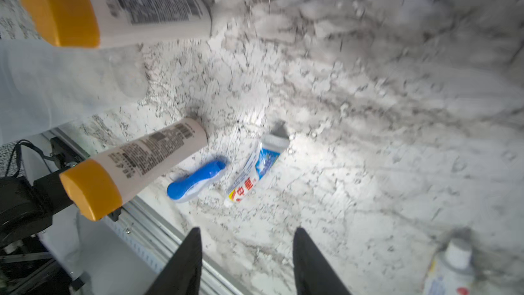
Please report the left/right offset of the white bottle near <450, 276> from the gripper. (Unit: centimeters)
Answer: right: 14.5 centimeters
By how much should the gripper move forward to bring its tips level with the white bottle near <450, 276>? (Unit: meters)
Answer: 0.030 meters
